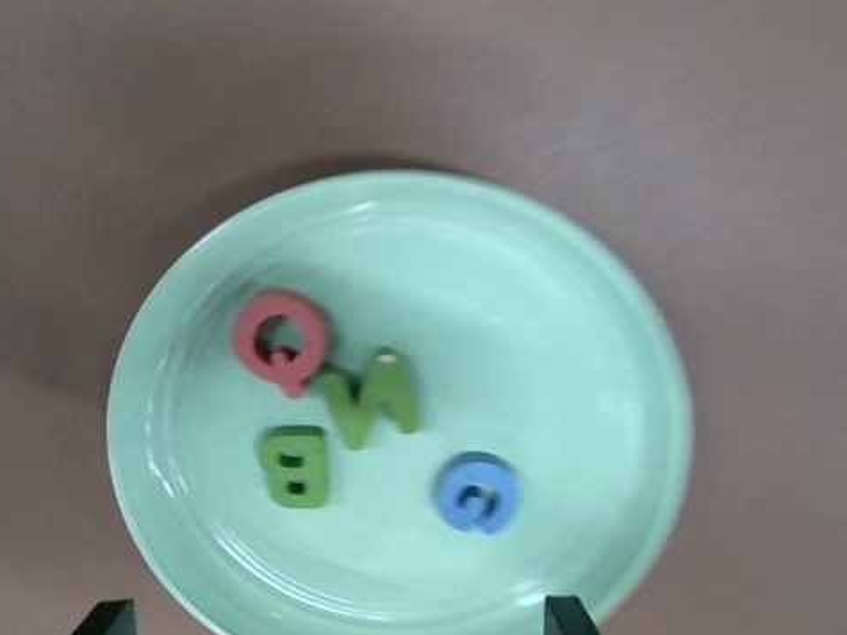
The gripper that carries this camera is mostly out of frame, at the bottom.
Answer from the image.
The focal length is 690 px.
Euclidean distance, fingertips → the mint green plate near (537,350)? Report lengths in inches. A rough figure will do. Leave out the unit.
5
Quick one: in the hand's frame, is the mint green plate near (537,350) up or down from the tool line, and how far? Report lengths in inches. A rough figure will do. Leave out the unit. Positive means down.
-2
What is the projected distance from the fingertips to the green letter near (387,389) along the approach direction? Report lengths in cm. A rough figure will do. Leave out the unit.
9
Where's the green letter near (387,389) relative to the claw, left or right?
right
